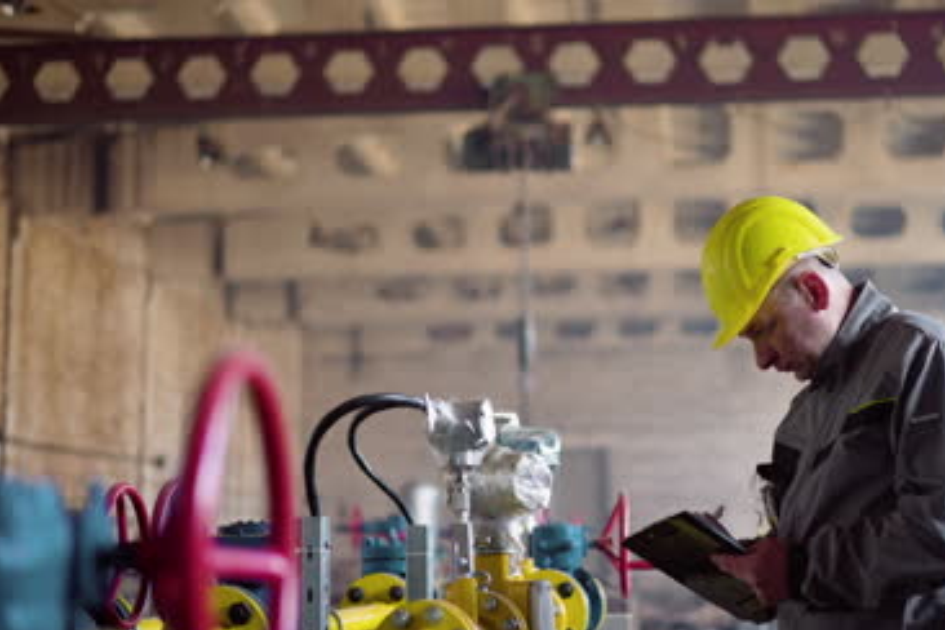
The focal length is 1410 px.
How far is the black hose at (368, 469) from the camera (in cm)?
311.1
